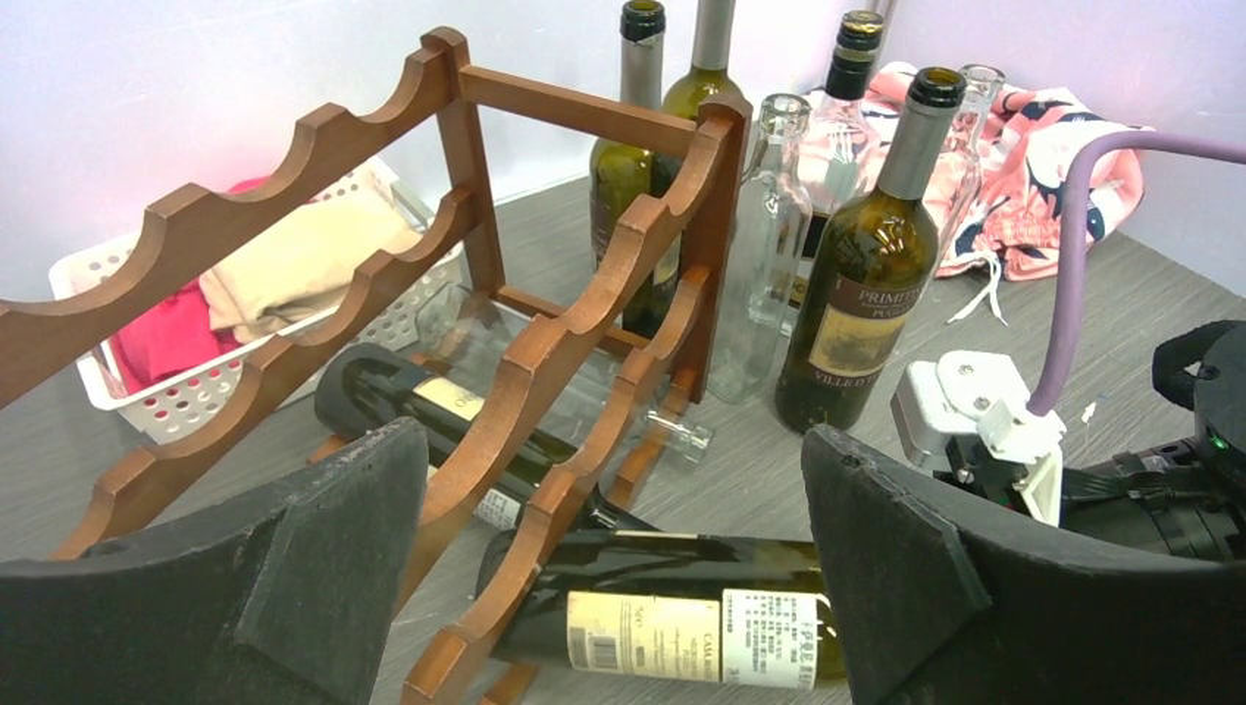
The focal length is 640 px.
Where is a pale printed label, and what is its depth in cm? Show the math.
Position in the image: (638, 635)
Endpoints: (567, 631), (719, 642)
Span in the image = sqrt((719 - 567)^2 + (642 - 631)^2) = 152 px
Real span ≈ 7.7 cm
Distance from the camera = focal length * real span / span in the image = 640 * 7.7 / 152 = 32.4 cm
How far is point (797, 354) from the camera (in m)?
0.487
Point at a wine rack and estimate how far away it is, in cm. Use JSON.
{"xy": [49, 329], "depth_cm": 26.8}
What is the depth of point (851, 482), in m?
0.115
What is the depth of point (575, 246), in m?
0.699
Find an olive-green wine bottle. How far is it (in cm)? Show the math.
Position in the image: (876, 260)
Endpoints: (826, 226), (927, 277)
Span in the image = sqrt((927 - 826)^2 + (277 - 226)^2) = 113 px
Real span ≈ 7.1 cm
Distance from the camera = focal length * real span / span in the image = 640 * 7.1 / 113 = 40.2 cm
